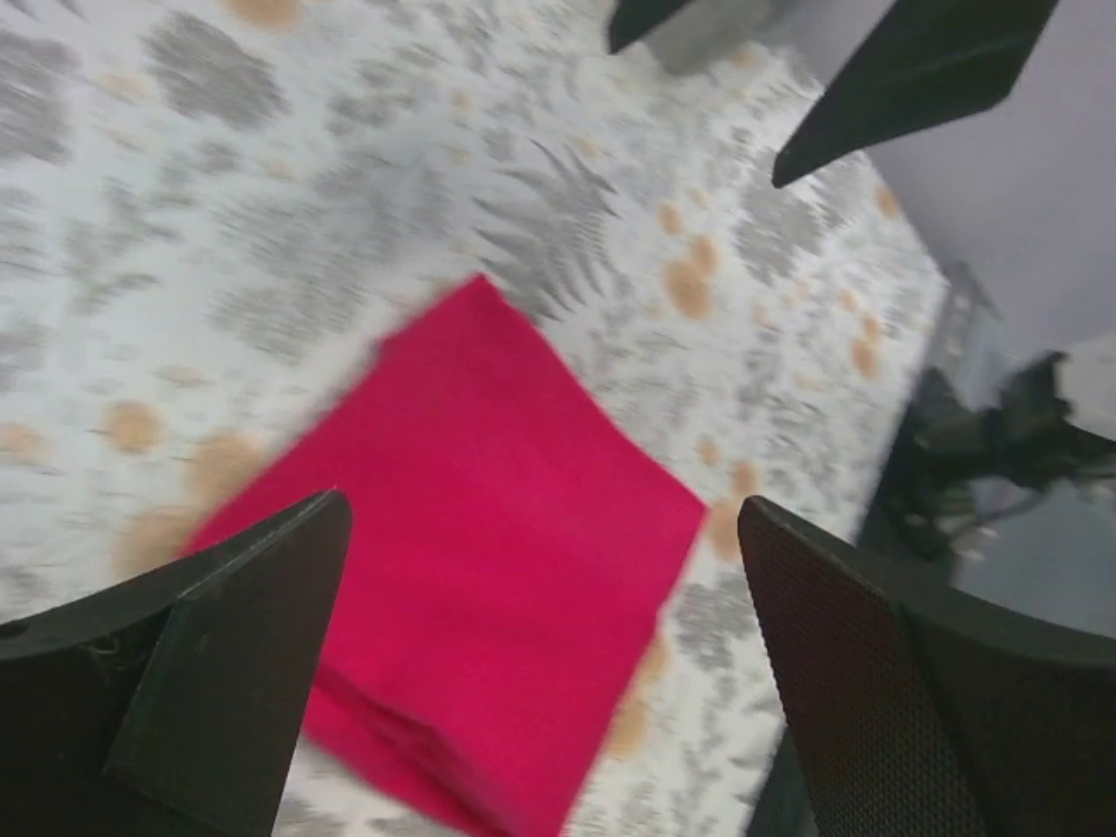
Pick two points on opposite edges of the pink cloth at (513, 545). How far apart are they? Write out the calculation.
Real span ≈ 22.1 cm
Edge pixels: (319, 742), (622, 436)
Span in the image = √((622 − 319)² + (742 − 436)²) = 431 px
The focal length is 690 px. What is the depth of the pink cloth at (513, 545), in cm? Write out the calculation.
Depth = focal length × real span / span in the image = 690 × 22.1 / 431 = 35.4 cm
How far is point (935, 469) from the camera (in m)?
0.602
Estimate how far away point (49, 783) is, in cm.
6.4
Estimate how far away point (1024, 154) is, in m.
0.682
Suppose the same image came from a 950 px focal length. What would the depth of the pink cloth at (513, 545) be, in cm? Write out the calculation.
Depth = focal length × real span / span in the image = 950 × 22.1 / 431 = 48.7 cm
